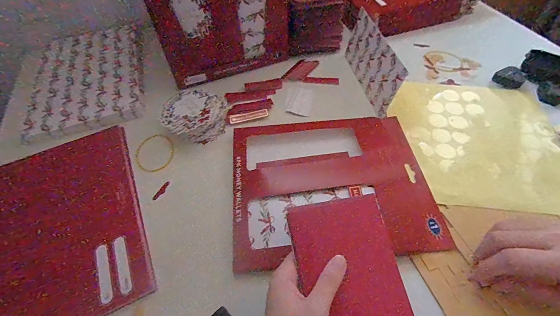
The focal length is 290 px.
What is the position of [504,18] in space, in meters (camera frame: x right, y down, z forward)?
(0.456, -0.283, 0.584)

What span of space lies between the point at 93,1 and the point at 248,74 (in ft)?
1.202

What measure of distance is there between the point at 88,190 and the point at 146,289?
137 mm

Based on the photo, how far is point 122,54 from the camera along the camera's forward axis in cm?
53.2

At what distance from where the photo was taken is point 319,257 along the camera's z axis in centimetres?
26.8

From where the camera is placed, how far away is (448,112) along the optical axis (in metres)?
0.424

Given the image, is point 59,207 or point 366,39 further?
point 366,39

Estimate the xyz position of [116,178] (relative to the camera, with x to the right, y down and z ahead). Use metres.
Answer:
(-0.208, 0.026, 0.364)

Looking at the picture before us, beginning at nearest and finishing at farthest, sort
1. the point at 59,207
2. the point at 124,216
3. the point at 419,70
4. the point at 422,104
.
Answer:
the point at 59,207
the point at 124,216
the point at 422,104
the point at 419,70

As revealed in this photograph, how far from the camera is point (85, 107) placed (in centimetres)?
44.8

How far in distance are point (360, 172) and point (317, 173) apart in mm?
55

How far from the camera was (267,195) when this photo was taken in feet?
1.139

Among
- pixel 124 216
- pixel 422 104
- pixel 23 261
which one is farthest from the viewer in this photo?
pixel 422 104

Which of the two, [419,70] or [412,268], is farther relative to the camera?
[419,70]

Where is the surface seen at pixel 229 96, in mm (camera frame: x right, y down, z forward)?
(-83, -101, 468)

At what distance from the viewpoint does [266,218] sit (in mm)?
324

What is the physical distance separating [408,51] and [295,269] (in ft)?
1.486

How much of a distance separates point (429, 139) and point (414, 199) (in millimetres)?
105

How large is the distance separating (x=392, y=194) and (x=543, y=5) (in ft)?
4.218

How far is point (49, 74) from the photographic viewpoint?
50.0cm

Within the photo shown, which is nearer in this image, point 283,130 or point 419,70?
point 283,130

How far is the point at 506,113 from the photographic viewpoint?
0.424 m

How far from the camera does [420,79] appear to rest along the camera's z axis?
48.3cm
